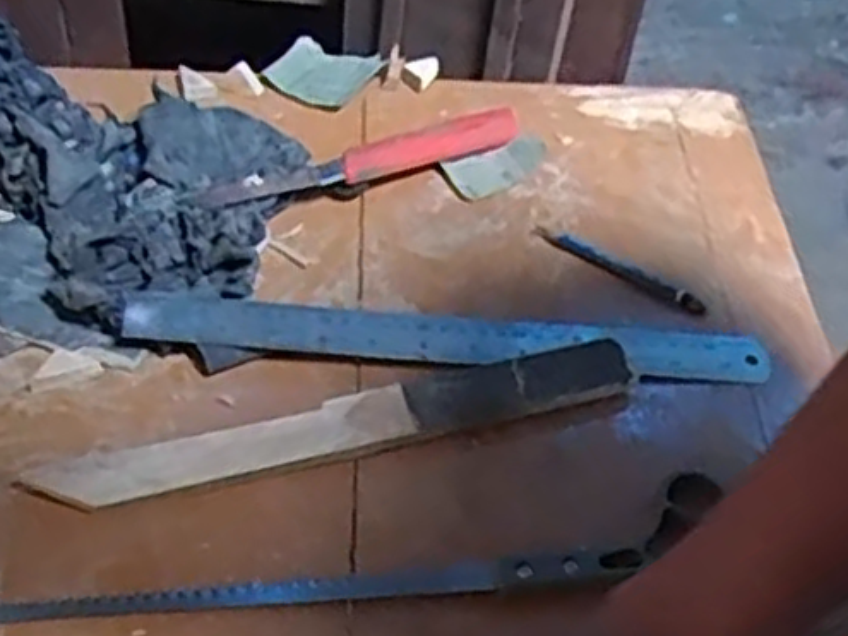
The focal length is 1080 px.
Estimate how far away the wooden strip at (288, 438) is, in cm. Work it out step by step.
Opposite edges: (38, 493), (628, 364)
Physical span ≈ 28.6 cm
Apparent span = √((628 - 38)² + (493 - 364)²) = 604 px
Depth = focal length · physical span / apparent span = 1080 · 28.6 / 604 = 51.1 cm
